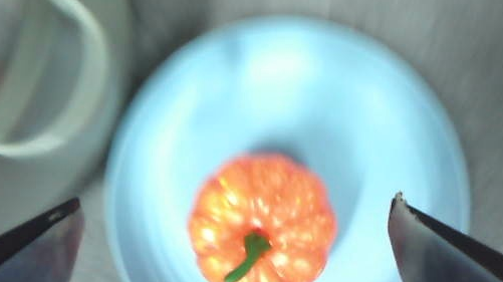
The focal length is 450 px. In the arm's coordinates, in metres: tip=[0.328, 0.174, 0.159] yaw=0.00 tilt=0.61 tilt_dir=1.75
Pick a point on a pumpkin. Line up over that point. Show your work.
Pumpkin: at (260, 225)
Going straight down, the gripper lands at: (257, 217)
Gap right in the image ≈ 0.002 m
Gap up in the image ≈ -0.003 m
Image right, in the arm's axes = (cos(yaw), sin(yaw)) = (cos(0.00), sin(0.00)) = (1.000, 0.000)
Image up, in the arm's axes = (-sin(yaw), cos(yaw)) = (0.000, 1.000)
Move = gap right × image right + gap up × image up = 0.002 × (1.000, 0.000) + (-0.003) × (0.000, 1.000) = (0.002, -0.003) m
Target = tip + move = (0.328, 0.174) + (0.002, -0.003) = (0.330, 0.171) m
Distance to move = √(0.002² + (-0.003)²) = 0.004 m
Lined up before moving (within 0.02 m)? 0.004 < 0.02, so yes
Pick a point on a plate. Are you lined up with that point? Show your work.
Plate: at (309, 84)
Going straight down, the gripper lands at: (257, 217)
Gap right in the image ≈ 0.030 m
Gap up in the image ≈ 0.084 m
Image right, in the arm's axes = (cos(yaw), sin(yaw)) = (cos(0.00), sin(0.00)) = (1.000, 0.000)
Image up, in the arm's axes = (-sin(yaw), cos(yaw)) = (0.000, 1.000)
Move = gap right × image right + gap up × image up = 0.030 × (1.000, 0.000) + 0.084 × (0.000, 1.000) = (0.030, 0.084) m
Target = tip + move = (0.328, 0.174) + (0.030, 0.084) = (0.358, 0.258) m
Distance to move = √(0.030² + 0.084²) = 0.089 m
Lined up (within 0.02 m)? 0.089 ≥ 0.02, so no
